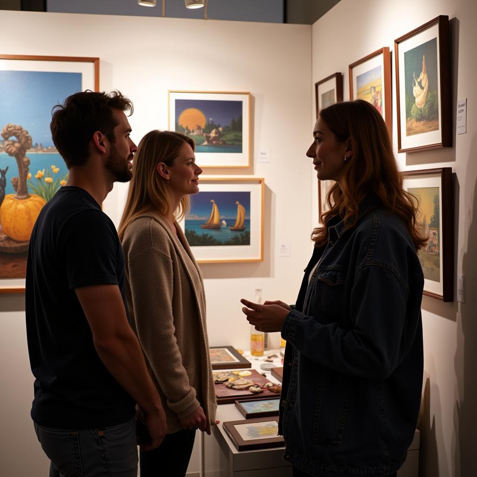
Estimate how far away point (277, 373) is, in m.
2.807
